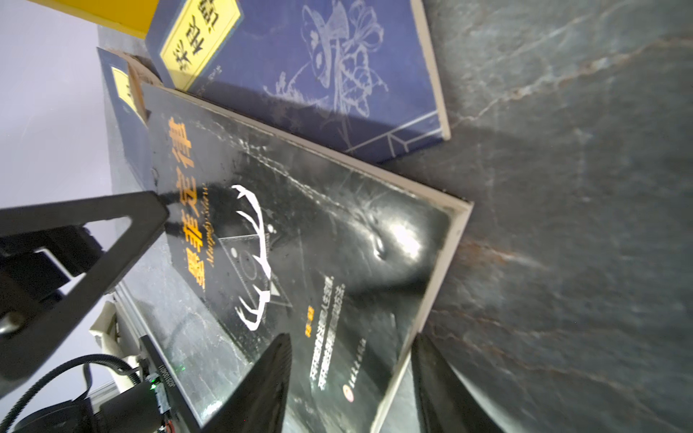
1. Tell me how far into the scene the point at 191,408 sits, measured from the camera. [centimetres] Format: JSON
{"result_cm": 30.5}
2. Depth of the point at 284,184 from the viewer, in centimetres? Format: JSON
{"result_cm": 10.2}
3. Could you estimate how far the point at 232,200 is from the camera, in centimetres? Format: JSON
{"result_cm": 13.0}
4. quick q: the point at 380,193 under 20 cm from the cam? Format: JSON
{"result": true}
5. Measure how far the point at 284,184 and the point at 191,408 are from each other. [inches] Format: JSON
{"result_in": 14.2}
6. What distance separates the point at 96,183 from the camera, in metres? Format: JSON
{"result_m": 0.443}
